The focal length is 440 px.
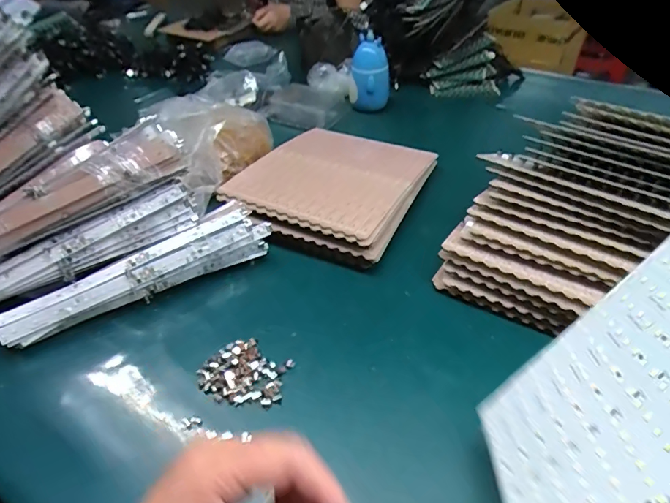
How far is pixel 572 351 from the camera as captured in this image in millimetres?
316

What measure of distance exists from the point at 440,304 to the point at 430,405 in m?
0.134

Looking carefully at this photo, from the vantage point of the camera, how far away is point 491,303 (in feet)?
1.663

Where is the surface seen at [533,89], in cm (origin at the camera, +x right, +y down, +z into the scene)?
(46.4, -37.8, 102.0)

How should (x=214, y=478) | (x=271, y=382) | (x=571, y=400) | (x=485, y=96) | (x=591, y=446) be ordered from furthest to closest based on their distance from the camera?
1. (x=485, y=96)
2. (x=271, y=382)
3. (x=571, y=400)
4. (x=591, y=446)
5. (x=214, y=478)

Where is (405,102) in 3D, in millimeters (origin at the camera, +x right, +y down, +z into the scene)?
(159, -336, 986)

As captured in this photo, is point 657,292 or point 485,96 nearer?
point 657,292

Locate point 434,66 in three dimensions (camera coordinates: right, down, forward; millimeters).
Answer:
(230, -426, 1008)

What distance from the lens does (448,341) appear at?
0.487 meters

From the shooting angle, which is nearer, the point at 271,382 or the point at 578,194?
the point at 271,382

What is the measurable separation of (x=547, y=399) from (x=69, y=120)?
1.938 ft

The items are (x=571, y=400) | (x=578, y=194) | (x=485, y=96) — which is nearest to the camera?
(x=571, y=400)

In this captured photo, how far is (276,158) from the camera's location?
27.21 inches

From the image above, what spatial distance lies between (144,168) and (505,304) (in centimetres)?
44.5

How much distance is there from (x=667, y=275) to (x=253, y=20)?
1.372 meters

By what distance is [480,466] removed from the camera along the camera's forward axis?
1.252 ft

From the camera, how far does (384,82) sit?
2.984 ft

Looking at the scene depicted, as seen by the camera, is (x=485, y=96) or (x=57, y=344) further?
(x=485, y=96)

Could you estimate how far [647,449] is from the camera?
0.767 ft

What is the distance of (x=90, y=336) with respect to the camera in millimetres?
487

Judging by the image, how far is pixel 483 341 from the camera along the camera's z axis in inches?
19.02

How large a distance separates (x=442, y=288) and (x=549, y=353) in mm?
207

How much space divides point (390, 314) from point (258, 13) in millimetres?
1218
